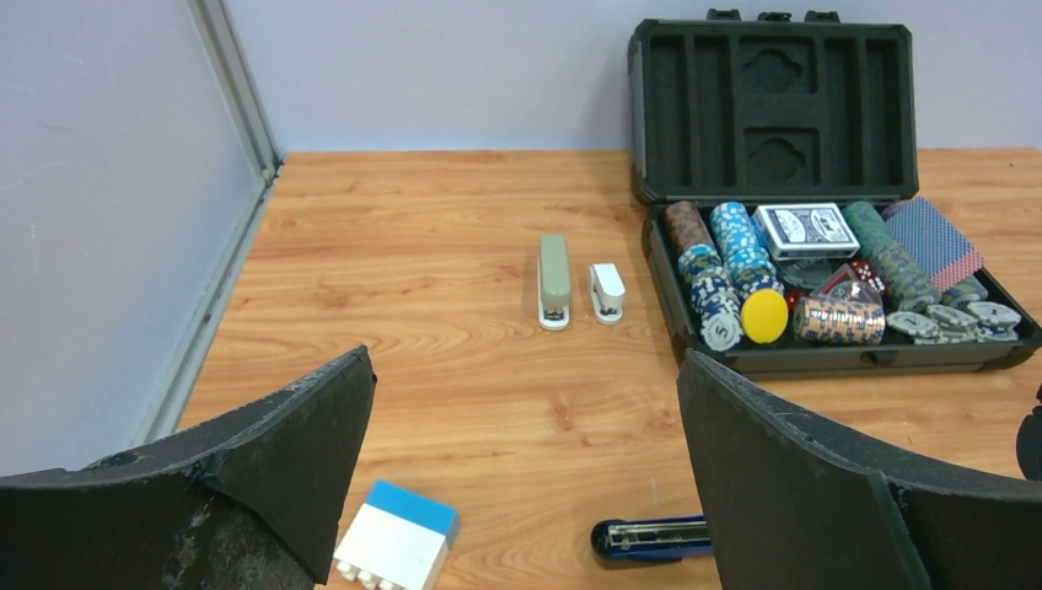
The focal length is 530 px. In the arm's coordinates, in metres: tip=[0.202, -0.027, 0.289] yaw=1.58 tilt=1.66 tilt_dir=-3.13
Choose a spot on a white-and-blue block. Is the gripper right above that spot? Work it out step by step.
White-and-blue block: at (399, 537)
Going straight down, the gripper lands: below the image
Offset right in the image ≈ -0.078 m
Offset up in the image ≈ 0.041 m
Image right, in the arm's axes = (cos(yaw), sin(yaw)) = (cos(1.58), sin(1.58)) = (-0.009, 1.000)
Image up, in the arm's axes = (-sin(yaw), cos(yaw)) = (-1.000, -0.009)
Move = offset right · image right + offset up · image up = -0.078 · (-0.009, 1.000) + 0.041 · (-1.000, -0.009) = (-0.040, -0.078) m
Goal = tip + move = (0.202, -0.027) + (-0.040, -0.078) = (0.162, -0.105) m
Distance to move = √((-0.040)² + (-0.078)²) = 0.088 m
Lined up (within 0.02 m)? 0.088 ≥ 0.02, so no
